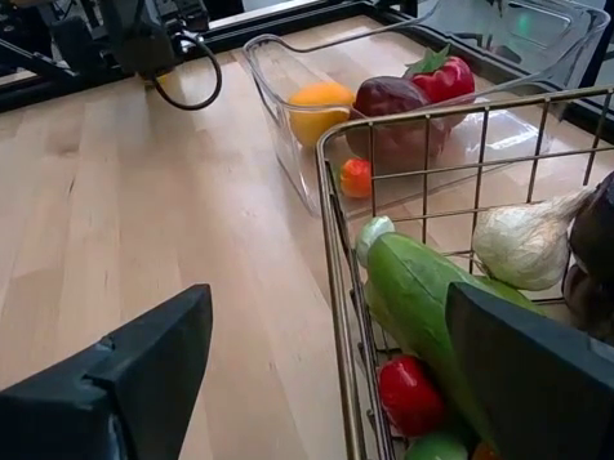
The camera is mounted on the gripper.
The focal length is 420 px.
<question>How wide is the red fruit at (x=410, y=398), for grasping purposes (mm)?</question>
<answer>23 mm.</answer>
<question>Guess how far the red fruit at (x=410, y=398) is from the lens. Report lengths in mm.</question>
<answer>178 mm.</answer>
